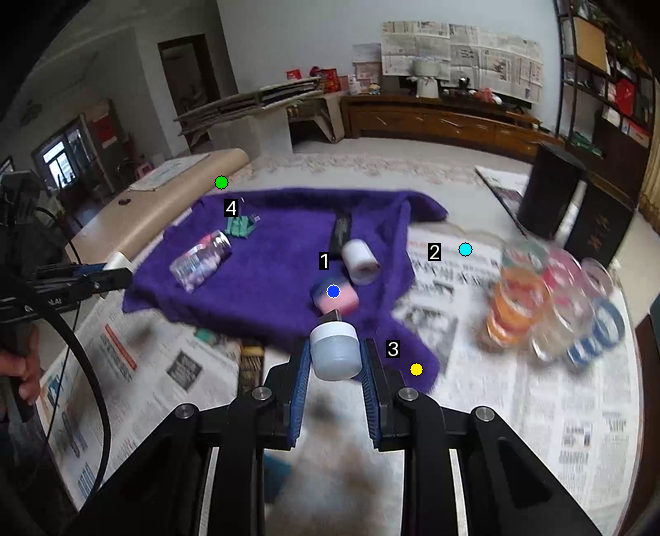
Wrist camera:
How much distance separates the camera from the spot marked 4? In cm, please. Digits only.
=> 52.1
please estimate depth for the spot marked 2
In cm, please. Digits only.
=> 26.2
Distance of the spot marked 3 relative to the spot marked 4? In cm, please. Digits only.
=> 56.4
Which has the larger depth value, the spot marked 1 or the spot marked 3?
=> spot marked 1
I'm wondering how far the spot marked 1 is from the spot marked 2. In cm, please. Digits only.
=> 16.3
